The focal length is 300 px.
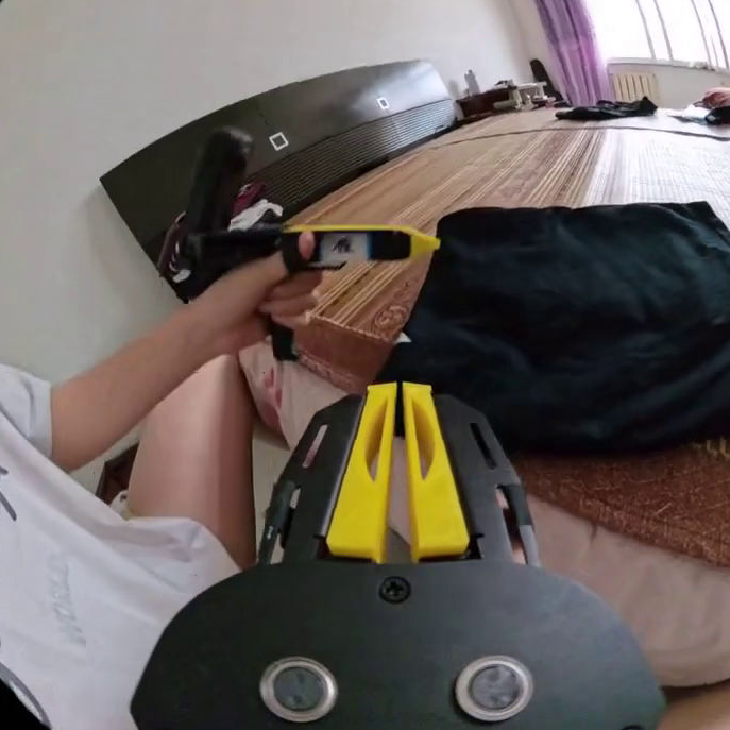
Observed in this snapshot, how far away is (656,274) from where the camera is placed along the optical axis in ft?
0.701

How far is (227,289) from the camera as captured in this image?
217 millimetres

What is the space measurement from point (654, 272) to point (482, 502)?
0.346m

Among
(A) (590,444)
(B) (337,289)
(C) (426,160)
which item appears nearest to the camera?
(A) (590,444)

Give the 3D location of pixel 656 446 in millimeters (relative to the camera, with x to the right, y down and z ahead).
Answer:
(198, 61, 140)

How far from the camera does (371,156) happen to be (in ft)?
5.503

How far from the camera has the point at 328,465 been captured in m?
0.080

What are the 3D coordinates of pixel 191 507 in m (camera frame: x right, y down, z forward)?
(-0.253, 0.205, 0.369)

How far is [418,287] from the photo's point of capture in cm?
40.2

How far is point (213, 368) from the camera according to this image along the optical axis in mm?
534

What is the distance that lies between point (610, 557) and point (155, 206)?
5.520ft

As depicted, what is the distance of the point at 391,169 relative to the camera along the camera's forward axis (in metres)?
1.154

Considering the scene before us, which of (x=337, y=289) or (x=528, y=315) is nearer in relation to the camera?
(x=528, y=315)

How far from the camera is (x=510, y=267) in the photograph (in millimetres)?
319

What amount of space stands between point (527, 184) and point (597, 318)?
0.491 meters

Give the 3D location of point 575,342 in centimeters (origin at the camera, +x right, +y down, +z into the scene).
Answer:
(18.0, -1.8, 21.7)

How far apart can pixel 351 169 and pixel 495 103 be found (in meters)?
1.620

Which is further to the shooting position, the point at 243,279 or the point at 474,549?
the point at 243,279

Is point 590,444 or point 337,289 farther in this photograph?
point 337,289

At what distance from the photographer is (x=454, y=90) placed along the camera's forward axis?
6.570ft

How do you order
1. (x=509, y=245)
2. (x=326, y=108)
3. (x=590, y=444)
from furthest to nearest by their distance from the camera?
1. (x=326, y=108)
2. (x=509, y=245)
3. (x=590, y=444)

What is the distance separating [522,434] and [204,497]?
0.436 meters

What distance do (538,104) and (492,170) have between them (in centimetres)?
259.0
